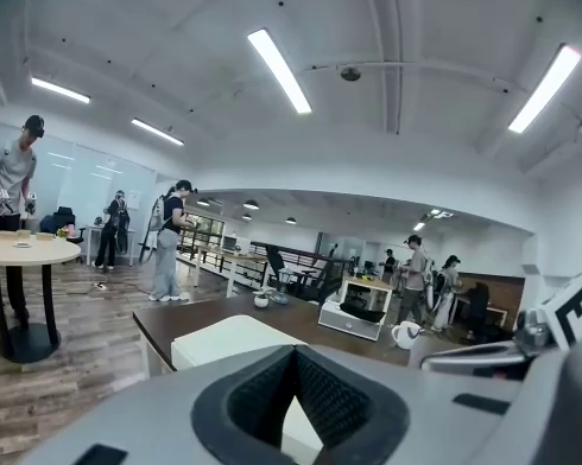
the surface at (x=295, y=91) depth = 186.7 centimeters
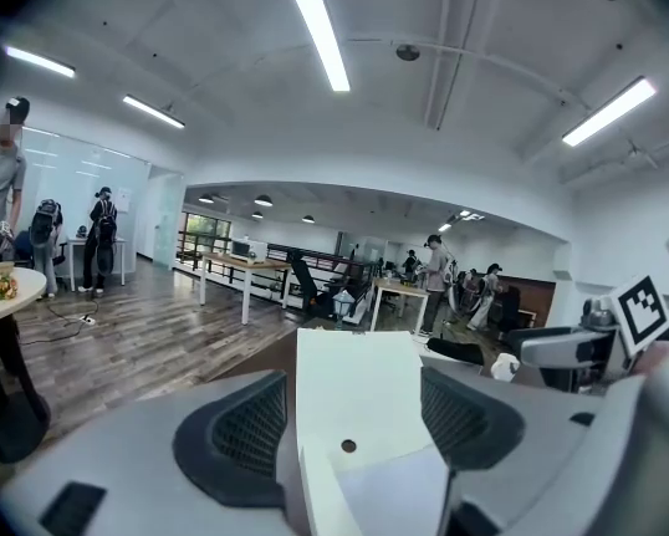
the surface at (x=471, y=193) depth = 229.4 centimeters
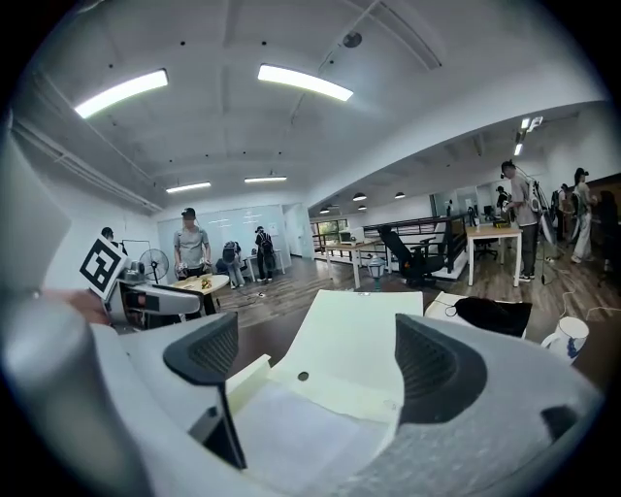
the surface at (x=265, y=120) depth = 265.7 centimeters
